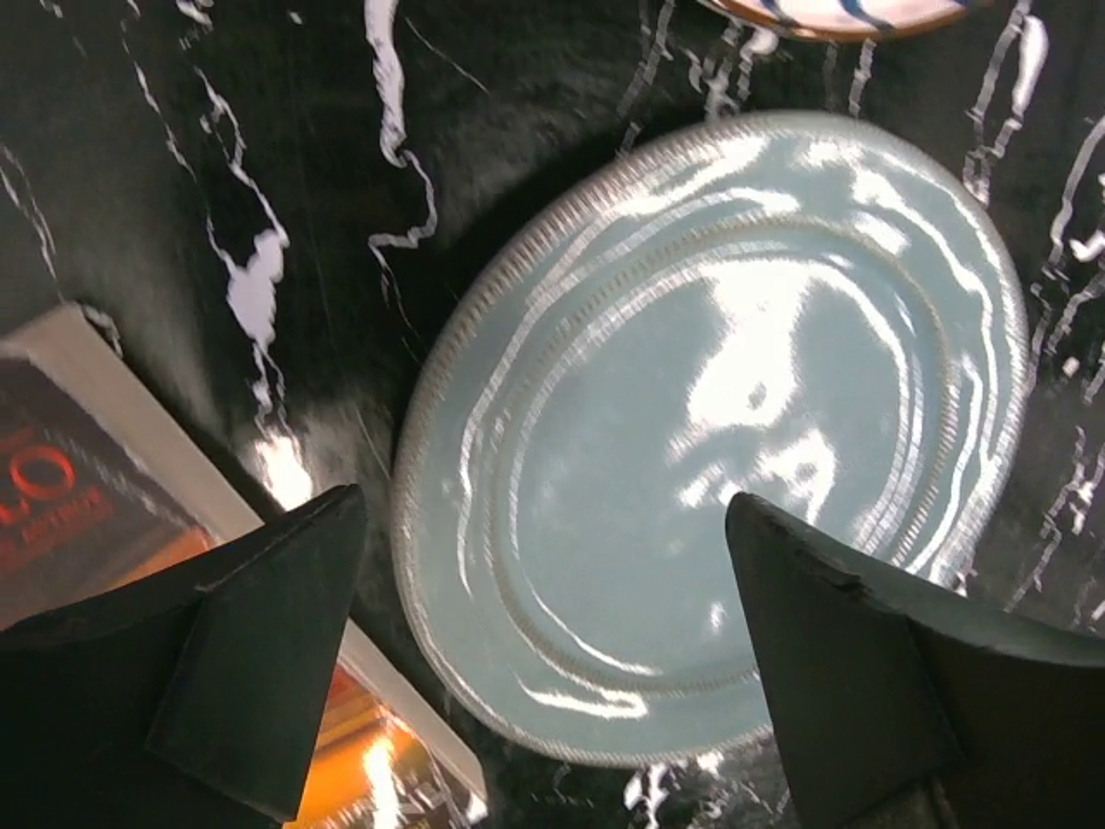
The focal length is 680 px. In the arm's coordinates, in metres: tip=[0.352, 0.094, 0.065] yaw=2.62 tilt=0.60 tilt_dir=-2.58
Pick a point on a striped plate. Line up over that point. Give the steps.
Striped plate: at (834, 26)
Where the gripper would land: (499, 437)
Gap right in the image: about 0.087 m
Gap up in the image: about 0.107 m
Image right, in the arm's axes = (cos(yaw), sin(yaw)) = (cos(2.62), sin(2.62)) = (-0.867, 0.498)
Image up, in the arm's axes = (-sin(yaw), cos(yaw)) = (-0.498, -0.867)
Move = gap right * image right + gap up * image up = 0.087 * (-0.867, 0.498) + 0.107 * (-0.498, -0.867) = (-0.129, -0.049) m
New position = tip + move = (0.352, 0.094) + (-0.129, -0.049) = (0.223, 0.045) m
Distance to move = sqrt((-0.129)^2 + (-0.049)^2) = 0.138 m
Lined up already (within 0.02 m)? 0.138 >= 0.02, so no
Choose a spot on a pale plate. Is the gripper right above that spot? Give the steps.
Pale plate: at (769, 306)
Where the gripper would land: (499, 437)
Gap right in the image: about 0.086 m
Gap up in the image: about 0.032 m
Image right, in the arm's axes = (cos(yaw), sin(yaw)) = (cos(2.62), sin(2.62)) = (-0.867, 0.498)
Image up, in the arm's axes = (-sin(yaw), cos(yaw)) = (-0.498, -0.867)
Move = gap right * image right + gap up * image up = 0.086 * (-0.867, 0.498) + 0.032 * (-0.498, -0.867) = (-0.090, 0.015) m
New position = tip + move = (0.352, 0.094) + (-0.090, 0.015) = (0.262, 0.109) m
Distance to move = sqrt((-0.090)^2 + 0.015^2) = 0.091 m
Lined up (within 0.02 m)? 0.091 >= 0.02, so no
